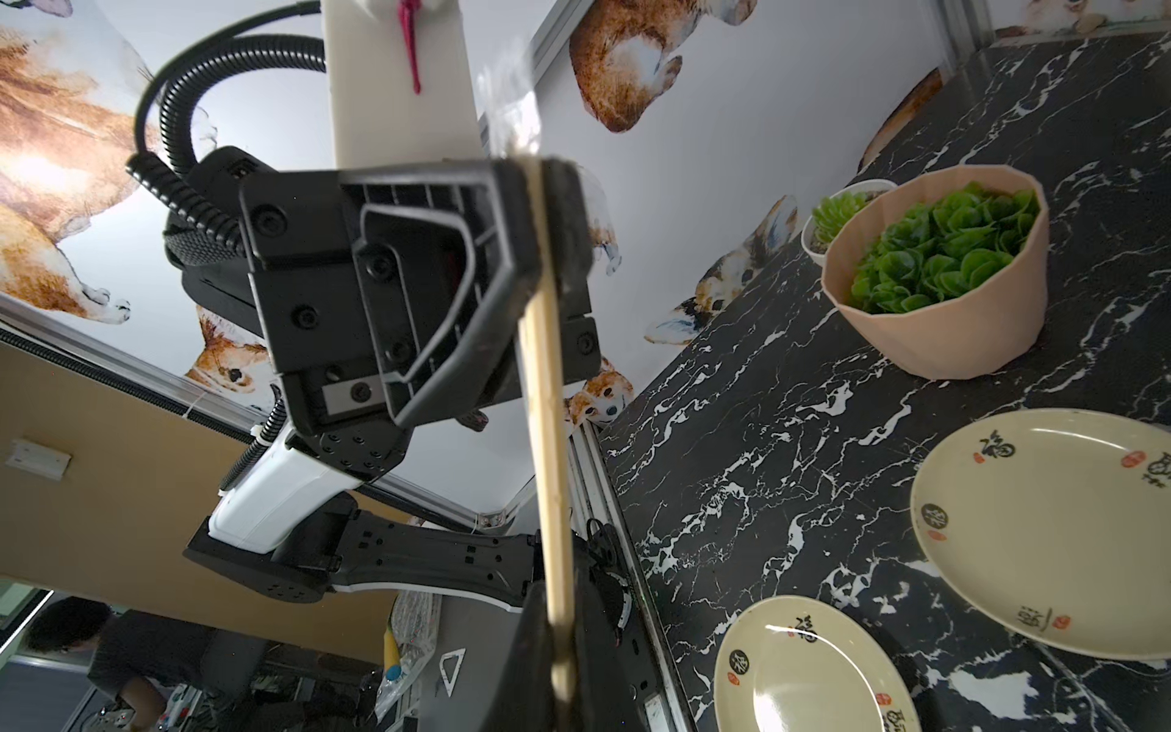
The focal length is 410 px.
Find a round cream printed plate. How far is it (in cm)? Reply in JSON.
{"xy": [1043, 489], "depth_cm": 28.5}
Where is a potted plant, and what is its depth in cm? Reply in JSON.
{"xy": [933, 276], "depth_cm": 30.0}
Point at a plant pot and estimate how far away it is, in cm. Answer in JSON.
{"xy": [961, 337], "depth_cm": 30.3}
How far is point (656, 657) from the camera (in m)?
0.442
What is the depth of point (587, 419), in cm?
75.8
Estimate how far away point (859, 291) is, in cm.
35.4
